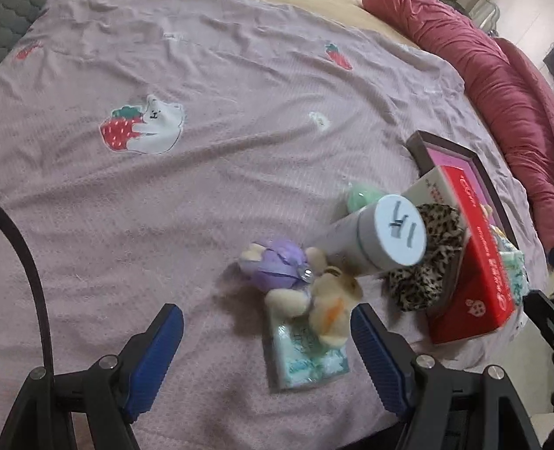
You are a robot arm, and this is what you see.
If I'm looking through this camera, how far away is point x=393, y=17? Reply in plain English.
Close to 31.5 inches.
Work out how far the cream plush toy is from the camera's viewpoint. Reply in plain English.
It's 6.7 inches away.
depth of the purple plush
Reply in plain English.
About 6.8 inches from the camera.
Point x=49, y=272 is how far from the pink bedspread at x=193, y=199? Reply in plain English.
Somewhere around 5.6 inches.
